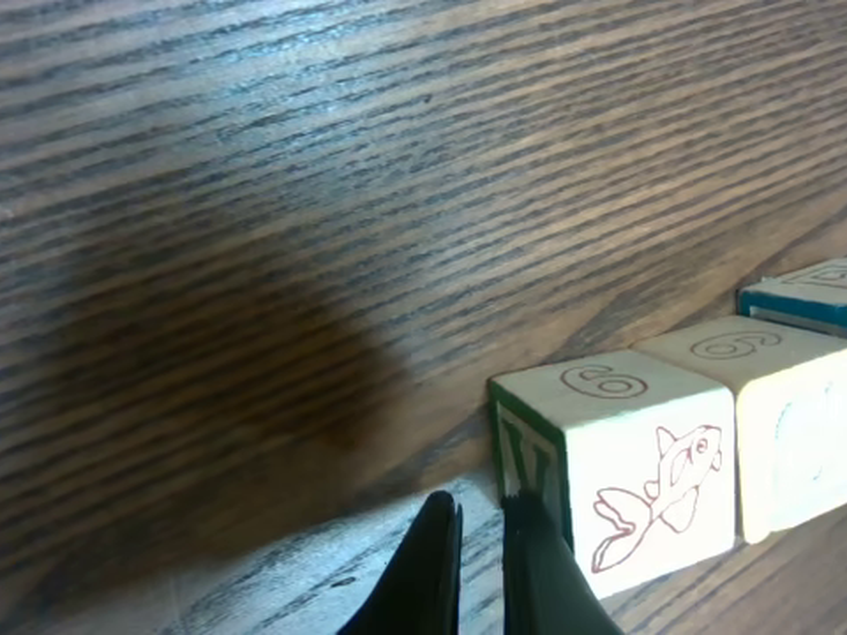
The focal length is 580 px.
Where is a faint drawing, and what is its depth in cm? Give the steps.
Pixel: (630, 510)
Endpoints: (592, 563), (719, 429)
Apparent size = sqrt((719 - 592)^2 + (563 - 429)^2) = 185 px
Physical size ≈ 2.8 cm
Distance from the camera = focal length * physical size / apparent size = 580 * 2.8 / 185 = 8.8 cm
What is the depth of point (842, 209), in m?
0.130
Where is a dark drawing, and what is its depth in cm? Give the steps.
Pixel: (595, 380)
Endpoints: (562, 381), (644, 381)
Apparent size = 644 - 562 = 82 px
Physical size ≈ 1.4 cm
Distance from the camera = focal length * physical size / apparent size = 580 * 1.4 / 82 = 9.9 cm
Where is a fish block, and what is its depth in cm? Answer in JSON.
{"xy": [609, 422], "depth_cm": 8.3}
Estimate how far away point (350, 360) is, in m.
0.098
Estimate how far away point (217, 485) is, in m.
0.094
